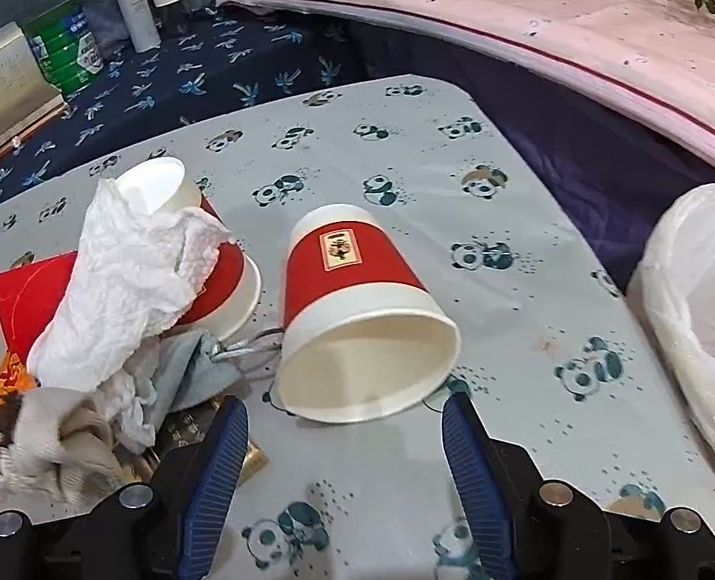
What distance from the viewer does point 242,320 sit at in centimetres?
24.6

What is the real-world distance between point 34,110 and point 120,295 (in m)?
0.710

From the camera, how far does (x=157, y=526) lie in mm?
69

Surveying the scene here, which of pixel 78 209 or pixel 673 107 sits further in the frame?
pixel 78 209

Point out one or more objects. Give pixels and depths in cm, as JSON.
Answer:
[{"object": "panda-print cloth", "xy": [529, 255], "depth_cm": 25.0}, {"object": "tissue", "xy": [128, 285], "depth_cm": 17.8}, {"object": "pouch", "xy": [1, 455], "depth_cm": 9.9}]

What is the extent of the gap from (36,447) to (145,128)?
592 mm

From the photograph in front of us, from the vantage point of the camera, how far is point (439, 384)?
0.634ft

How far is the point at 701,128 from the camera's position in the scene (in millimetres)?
281

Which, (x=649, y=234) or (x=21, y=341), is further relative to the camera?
(x=649, y=234)

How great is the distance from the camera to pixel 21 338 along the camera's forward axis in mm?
201

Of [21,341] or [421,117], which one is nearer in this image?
[21,341]

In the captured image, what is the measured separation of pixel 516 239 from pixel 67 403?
0.240m

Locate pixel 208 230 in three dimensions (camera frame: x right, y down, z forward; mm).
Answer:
(-64, -26, 189)

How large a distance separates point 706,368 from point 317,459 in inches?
7.28

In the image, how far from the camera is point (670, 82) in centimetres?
29.5

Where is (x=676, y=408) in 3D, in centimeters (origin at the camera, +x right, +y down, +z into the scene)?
(14.9, 5.5, 17.3)

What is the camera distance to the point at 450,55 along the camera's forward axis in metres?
0.625

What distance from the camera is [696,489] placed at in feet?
0.479
